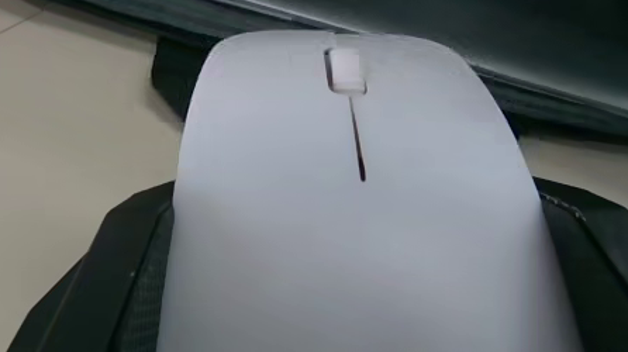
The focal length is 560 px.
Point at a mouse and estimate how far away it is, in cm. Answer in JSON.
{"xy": [368, 327], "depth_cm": 7.2}
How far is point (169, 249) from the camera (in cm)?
7.9
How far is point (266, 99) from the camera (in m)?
0.094
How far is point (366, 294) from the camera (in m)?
0.074
